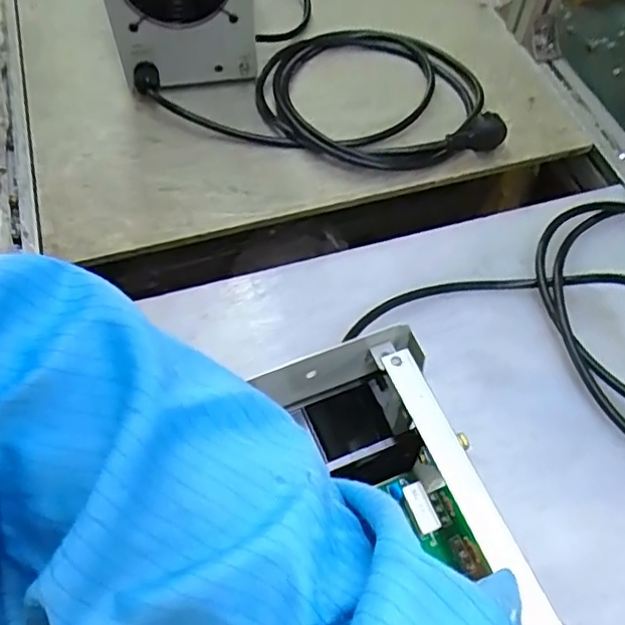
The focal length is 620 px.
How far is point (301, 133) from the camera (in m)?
0.696
